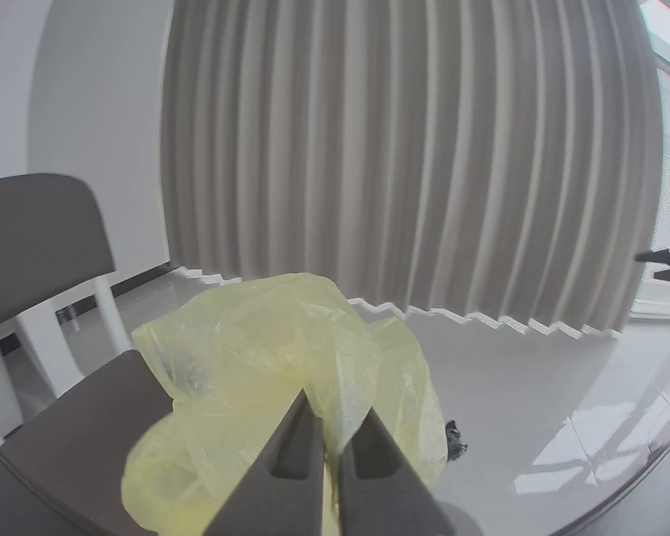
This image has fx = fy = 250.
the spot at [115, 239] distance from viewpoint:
1.32 meters
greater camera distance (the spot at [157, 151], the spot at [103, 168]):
the spot at [157, 151]
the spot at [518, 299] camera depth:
1.25 meters
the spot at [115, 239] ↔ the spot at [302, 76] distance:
1.60 meters
